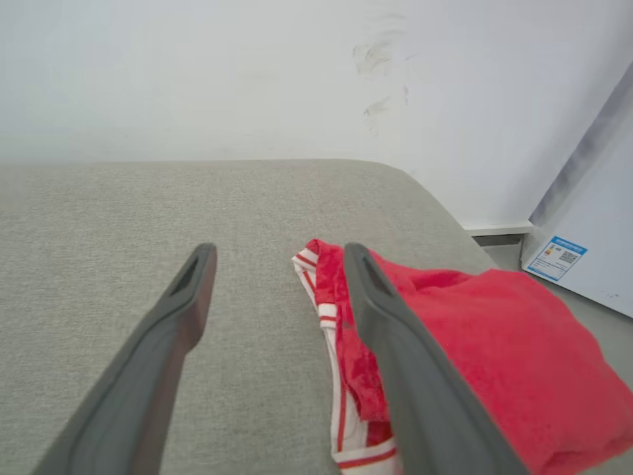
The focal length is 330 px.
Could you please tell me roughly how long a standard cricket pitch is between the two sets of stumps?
A standard cricket pitch is 22 yards long, or about 20 metres, between the two sets of stumps.
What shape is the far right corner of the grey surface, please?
Rounded
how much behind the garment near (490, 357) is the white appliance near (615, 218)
586 mm
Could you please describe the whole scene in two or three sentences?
A piece of fabric with striped trim lies bunched up on a flat, grey fabric-like surface, with two dark, blurry gripper fingers in the foreground. Behind it is a pale wall with a few scuff marks. At the right edge is part of a white object bearing a printed label.
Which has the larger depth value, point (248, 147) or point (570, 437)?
Point (248, 147)
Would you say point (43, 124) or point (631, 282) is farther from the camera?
Point (631, 282)
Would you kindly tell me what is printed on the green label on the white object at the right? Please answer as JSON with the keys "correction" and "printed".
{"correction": "The label is blue and white, not green.", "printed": "A square code and some small text that is too small to read."}
